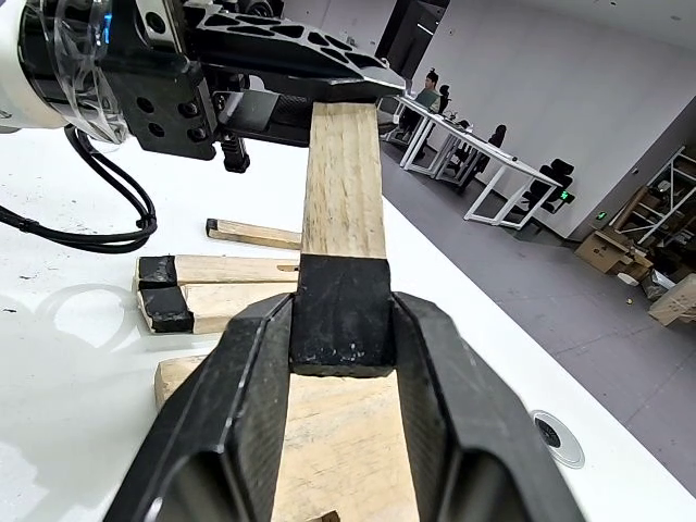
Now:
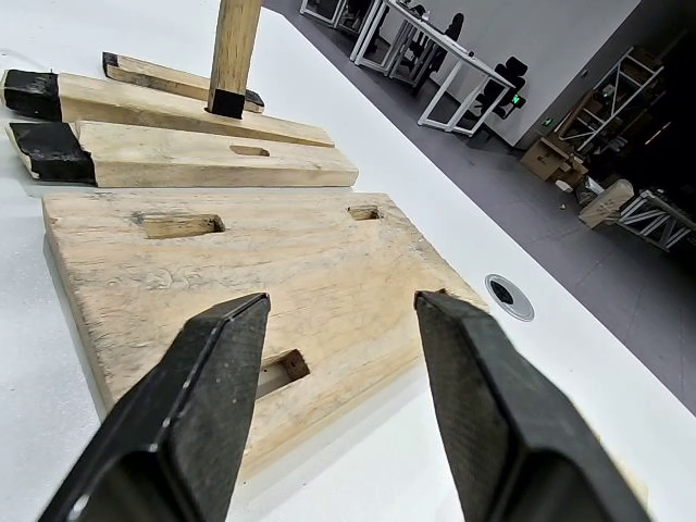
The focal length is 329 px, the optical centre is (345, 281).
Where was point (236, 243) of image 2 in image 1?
[292, 394]
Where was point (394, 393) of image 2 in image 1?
out of view
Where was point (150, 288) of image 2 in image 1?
hidden
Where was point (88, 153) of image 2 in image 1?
[192, 313]
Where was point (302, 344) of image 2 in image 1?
[341, 505]
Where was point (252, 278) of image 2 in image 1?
[303, 432]
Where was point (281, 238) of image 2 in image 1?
[329, 387]
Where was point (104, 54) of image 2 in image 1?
[208, 220]
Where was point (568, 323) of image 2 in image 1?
[625, 470]
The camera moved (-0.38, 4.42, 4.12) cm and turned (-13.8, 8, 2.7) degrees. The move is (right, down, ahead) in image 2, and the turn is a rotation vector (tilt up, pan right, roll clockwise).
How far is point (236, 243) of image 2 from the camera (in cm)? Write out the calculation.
Same point in image 1: (292, 394)
Lens distortion: small
Without the rotation = (292, 394) rotated by (13.8, -8, -2.7) degrees = (251, 316)
Disparity in y = 316 - 243 = 73 px
Pixels from centre = 316 - 281 = 35 px
Depth = (focal length × move down - pixels from centre × move ahead) / disparity = (329 × 4.42 - 35 × 4.12) / 73 = (1454.18 - 144.2) / 73 = 1309.98 / 73 = 17.9 cm
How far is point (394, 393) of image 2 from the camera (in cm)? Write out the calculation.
Same point in image 1: out of view, so can't triangulate
Depth by eye ≈ 19.6 cm
